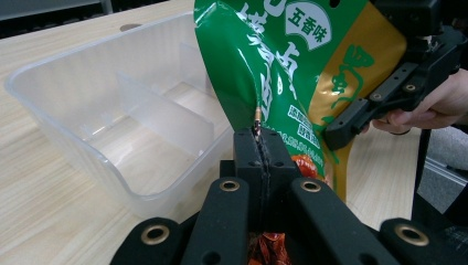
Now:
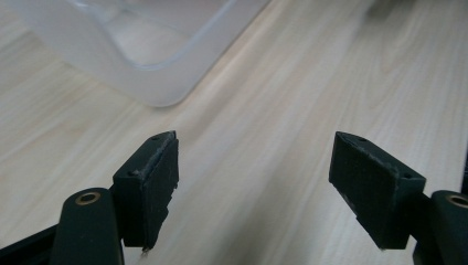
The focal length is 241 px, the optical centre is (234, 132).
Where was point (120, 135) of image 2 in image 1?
[108, 242]
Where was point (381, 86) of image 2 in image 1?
hidden
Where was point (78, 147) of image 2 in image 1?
[65, 253]
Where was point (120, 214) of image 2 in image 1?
on the gripper
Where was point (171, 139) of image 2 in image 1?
on the gripper
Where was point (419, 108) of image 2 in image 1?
hidden
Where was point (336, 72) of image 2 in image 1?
hidden
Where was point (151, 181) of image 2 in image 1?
on the gripper
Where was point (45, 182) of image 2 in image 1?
out of view
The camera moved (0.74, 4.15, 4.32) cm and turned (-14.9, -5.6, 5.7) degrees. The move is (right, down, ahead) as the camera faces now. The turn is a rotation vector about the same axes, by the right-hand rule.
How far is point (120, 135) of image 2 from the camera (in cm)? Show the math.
Match in image 1: (108, 242)
Lens distortion: small
With the camera's turn undone = (108, 242) rotated by (14.9, 5.6, -5.7) degrees = (152, 179)
Parallax in y = 179 - 135 = 44 px
Pixels from centre = 179 - 132 = 47 px
Depth = (focal length * move down - pixels from centre * move ahead) / parallax = (241 * 4.15 - 47 * 4.32) / 44 = (1000.15 - 203.04) / 44 = 797.11 / 44 = 18.1 cm
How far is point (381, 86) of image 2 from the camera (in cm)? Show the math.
Match in image 1: hidden, so can't triangulate
Estimated depth: about 19.5 cm
